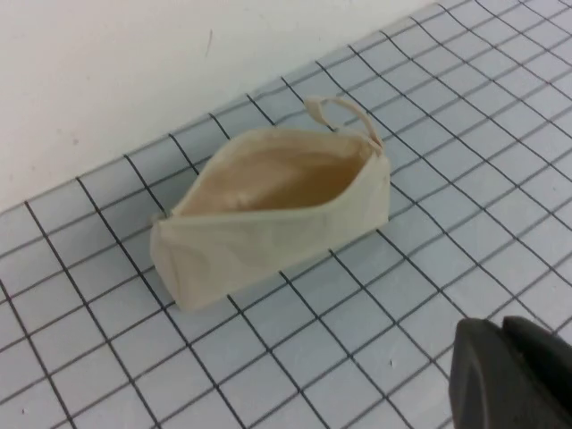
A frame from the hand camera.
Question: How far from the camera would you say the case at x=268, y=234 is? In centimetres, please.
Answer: 39.1 cm

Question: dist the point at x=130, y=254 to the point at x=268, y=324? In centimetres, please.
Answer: 13.8 cm

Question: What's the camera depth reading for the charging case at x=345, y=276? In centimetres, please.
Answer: not found

